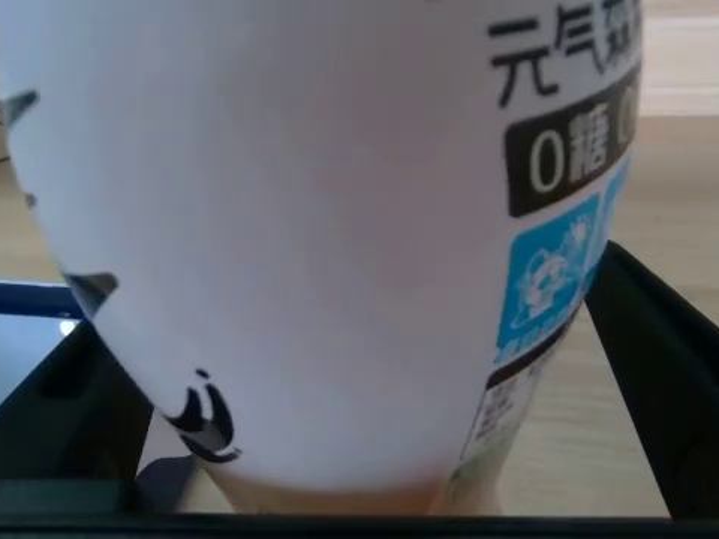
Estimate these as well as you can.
delta depth point (x=39, y=252) vs point (x=613, y=443)? Reply in plain English.
Approximately 12.4 cm.

delta depth point (x=638, y=217) vs point (x=51, y=482)? Reply in plain English.
Approximately 21.7 cm.

delta depth point (x=659, y=336) vs point (x=39, y=416)? Reply in plain English.
Approximately 2.2 cm.

Depth estimate for point (x=685, y=354), please. Reply in plain English.
It's roughly 8.5 cm from the lens.

Could you tell me how far apart point (x=39, y=416) and point (x=638, y=217) really are? Reply in plain English.
Somewhere around 29.5 cm.

